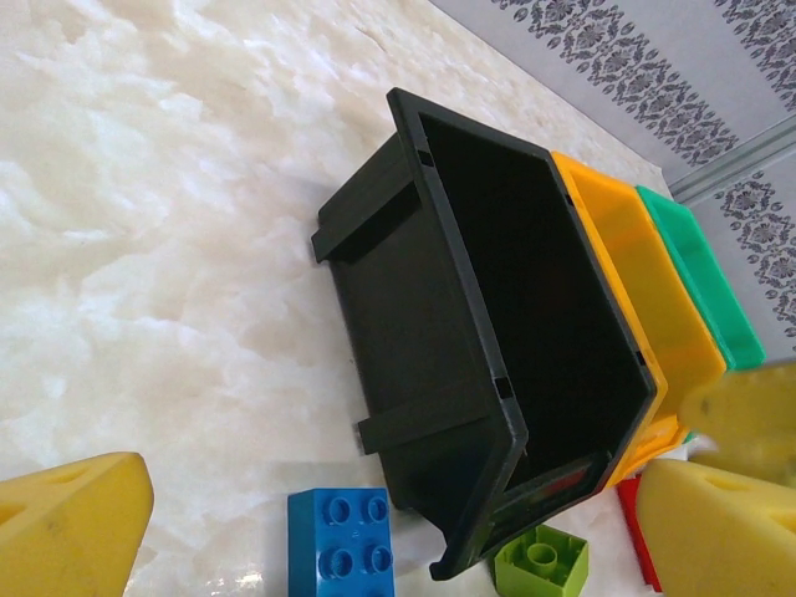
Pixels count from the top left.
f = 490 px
1. If the gripper pushed the lime green single-stud brick located at (545, 562) sideways away from itself, which way would the lime green single-stud brick located at (545, 562) slide, right or left, from the camera's view?
right
2. If the lime green single-stud brick located at (545, 562) and the blue brick located at (338, 527) traded places in a tray, with the blue brick located at (338, 527) moving to where the lime green single-stud brick located at (545, 562) is, which way in the image would the blue brick located at (338, 527) move, left or right?
right
